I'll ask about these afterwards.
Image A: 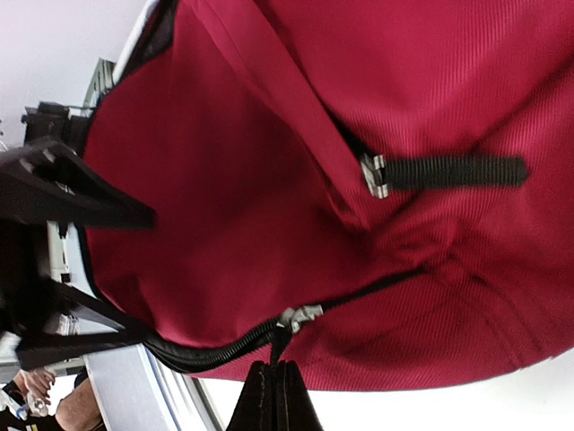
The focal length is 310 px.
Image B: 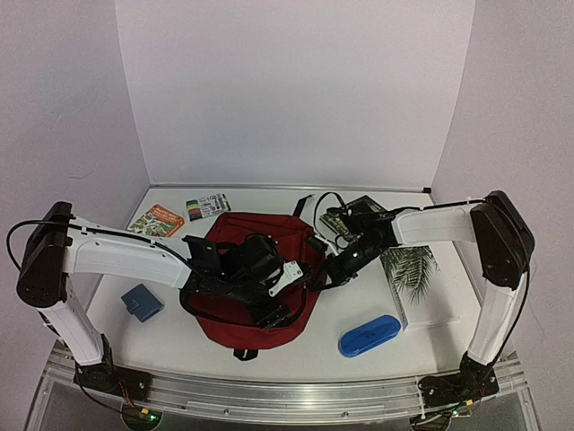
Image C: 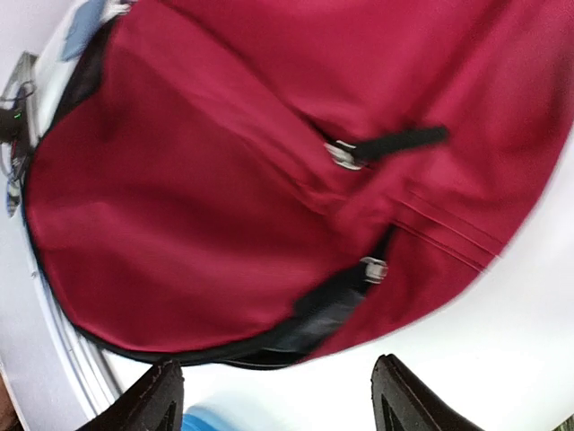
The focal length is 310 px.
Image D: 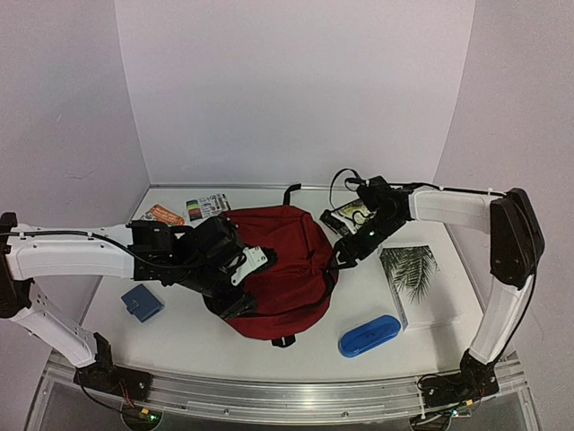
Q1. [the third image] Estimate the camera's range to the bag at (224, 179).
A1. approx. 191 millimetres

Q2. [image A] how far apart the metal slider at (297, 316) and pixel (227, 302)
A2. approx. 38 millimetres

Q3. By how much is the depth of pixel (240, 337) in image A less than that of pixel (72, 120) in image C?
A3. 102 millimetres

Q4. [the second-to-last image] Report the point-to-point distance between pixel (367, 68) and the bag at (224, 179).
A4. approx. 108 millimetres

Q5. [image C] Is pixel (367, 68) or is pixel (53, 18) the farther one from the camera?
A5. pixel (53, 18)

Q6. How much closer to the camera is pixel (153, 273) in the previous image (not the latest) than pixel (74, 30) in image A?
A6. 244 millimetres

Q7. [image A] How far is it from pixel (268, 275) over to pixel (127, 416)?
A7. approx. 483 millimetres

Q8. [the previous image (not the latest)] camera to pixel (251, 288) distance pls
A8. approx. 159 millimetres

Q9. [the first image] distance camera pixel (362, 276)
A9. approx. 122 millimetres

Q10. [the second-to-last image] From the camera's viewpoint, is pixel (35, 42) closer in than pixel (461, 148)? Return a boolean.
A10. false

